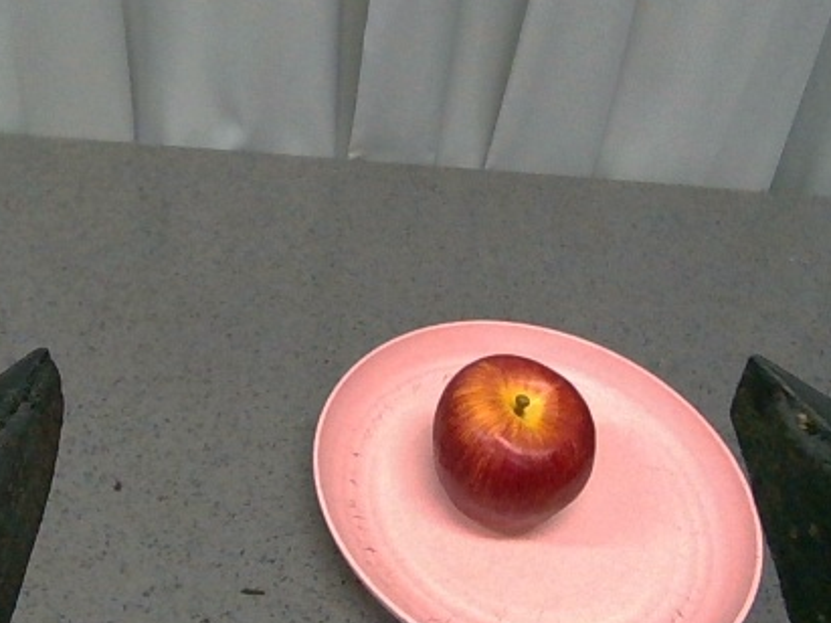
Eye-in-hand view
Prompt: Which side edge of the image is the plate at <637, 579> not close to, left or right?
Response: left

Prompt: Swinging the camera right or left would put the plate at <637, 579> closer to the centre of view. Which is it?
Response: right

